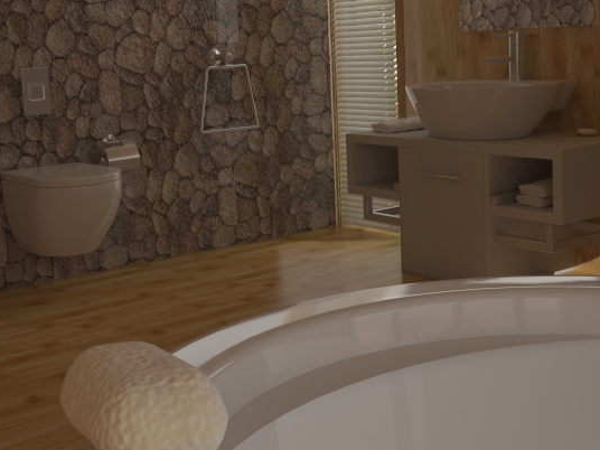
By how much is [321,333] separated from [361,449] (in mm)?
148

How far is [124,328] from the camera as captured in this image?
3.55m

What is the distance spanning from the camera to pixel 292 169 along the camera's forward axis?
5035 mm

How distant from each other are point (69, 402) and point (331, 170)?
445 cm

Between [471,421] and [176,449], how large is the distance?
0.59 meters

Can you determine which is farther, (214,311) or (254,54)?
(254,54)

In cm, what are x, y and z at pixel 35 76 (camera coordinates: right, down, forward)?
(-112, -63, 411)

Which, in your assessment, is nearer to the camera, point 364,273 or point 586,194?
point 586,194

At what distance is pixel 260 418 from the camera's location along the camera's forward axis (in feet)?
3.26

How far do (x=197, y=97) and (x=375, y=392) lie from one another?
359 cm

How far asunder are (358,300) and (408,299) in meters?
0.06

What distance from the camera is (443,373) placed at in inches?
47.9

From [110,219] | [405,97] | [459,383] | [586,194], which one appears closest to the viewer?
[459,383]

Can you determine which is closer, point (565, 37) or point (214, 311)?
point (214, 311)

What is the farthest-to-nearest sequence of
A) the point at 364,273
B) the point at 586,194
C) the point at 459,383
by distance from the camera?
the point at 364,273
the point at 586,194
the point at 459,383

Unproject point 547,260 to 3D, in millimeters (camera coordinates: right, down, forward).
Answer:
(981, 138, 4044)

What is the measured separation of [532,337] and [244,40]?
372 cm

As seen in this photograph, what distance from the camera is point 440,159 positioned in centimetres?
395

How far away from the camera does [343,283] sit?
4.08m

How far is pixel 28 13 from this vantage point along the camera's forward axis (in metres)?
4.06

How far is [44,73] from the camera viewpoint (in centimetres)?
413

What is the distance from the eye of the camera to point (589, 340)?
1222mm

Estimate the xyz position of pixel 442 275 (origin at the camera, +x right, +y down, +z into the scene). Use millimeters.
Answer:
(568, 202, 4045)
